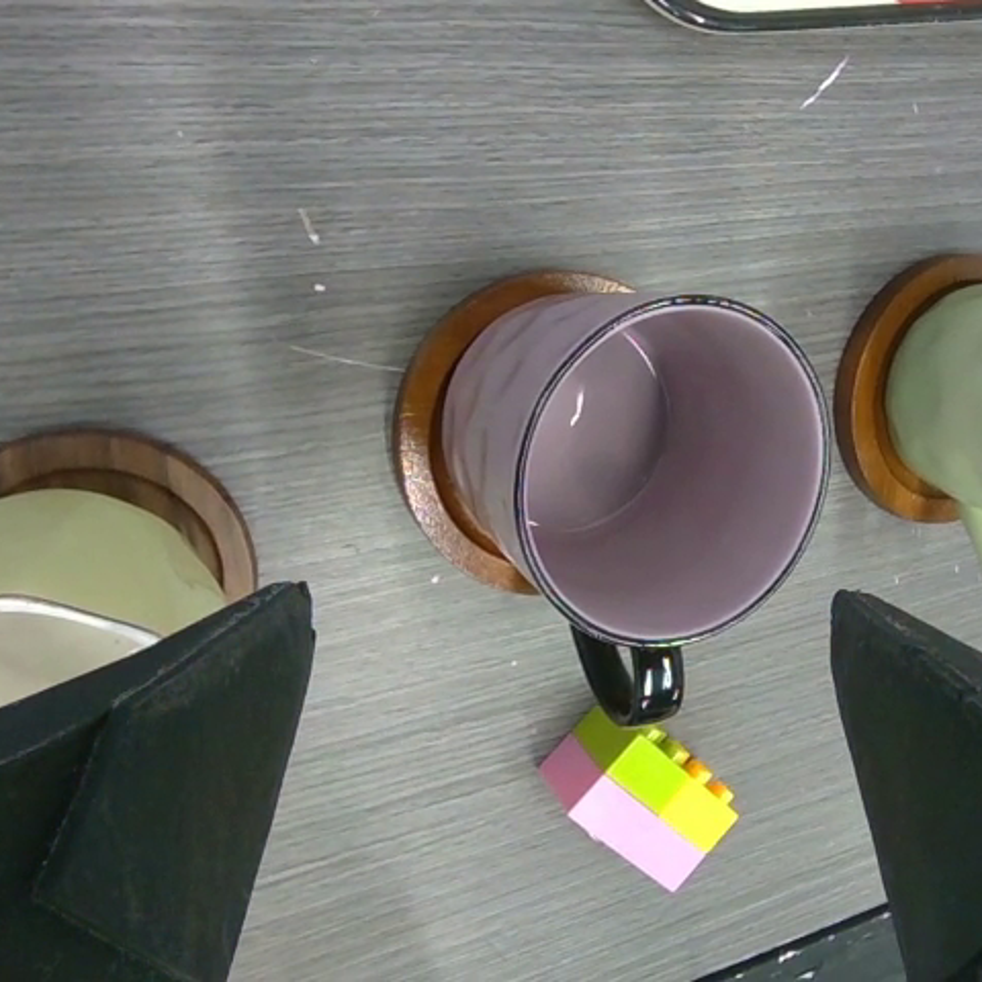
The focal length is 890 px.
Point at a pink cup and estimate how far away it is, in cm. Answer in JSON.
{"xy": [635, 428], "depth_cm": 30.2}
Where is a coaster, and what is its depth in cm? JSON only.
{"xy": [893, 485], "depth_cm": 35.6}
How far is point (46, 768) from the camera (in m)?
0.077
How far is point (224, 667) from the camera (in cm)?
11.4
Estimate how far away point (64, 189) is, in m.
0.233
